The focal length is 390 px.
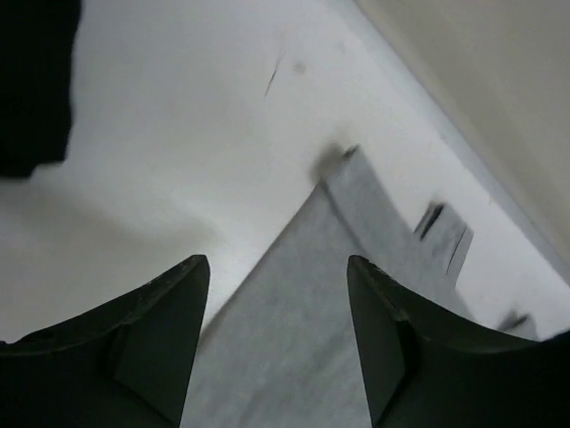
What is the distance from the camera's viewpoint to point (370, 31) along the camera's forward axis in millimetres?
271

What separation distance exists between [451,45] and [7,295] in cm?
28.7

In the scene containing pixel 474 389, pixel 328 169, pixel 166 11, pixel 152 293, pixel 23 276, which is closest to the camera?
pixel 474 389

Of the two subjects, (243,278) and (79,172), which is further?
(243,278)

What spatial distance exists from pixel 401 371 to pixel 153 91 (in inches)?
6.78

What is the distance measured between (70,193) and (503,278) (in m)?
0.352

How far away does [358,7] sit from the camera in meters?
0.265

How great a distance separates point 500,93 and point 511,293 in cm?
19.2

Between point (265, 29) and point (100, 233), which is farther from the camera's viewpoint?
point (265, 29)

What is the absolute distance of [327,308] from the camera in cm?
25.0

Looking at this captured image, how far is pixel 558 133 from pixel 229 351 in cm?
27.0

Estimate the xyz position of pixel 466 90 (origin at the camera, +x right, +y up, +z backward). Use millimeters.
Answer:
(133, 91, -286)

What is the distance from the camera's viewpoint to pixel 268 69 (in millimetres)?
228

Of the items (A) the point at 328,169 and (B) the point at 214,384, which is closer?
(B) the point at 214,384

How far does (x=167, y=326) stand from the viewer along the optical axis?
0.341 feet

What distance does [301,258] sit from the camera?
0.240 m

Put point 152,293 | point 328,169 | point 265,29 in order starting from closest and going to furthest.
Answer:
point 152,293 < point 265,29 < point 328,169

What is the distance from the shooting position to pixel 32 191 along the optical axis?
16.8 cm

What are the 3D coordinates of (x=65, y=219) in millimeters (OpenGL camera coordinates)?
(-97, -2, -174)

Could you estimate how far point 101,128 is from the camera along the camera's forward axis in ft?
0.597

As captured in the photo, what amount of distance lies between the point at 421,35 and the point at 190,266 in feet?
0.754

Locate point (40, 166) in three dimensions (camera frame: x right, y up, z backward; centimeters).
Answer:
(-10.4, 2.0, -16.8)

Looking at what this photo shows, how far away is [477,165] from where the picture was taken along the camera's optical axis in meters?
0.334
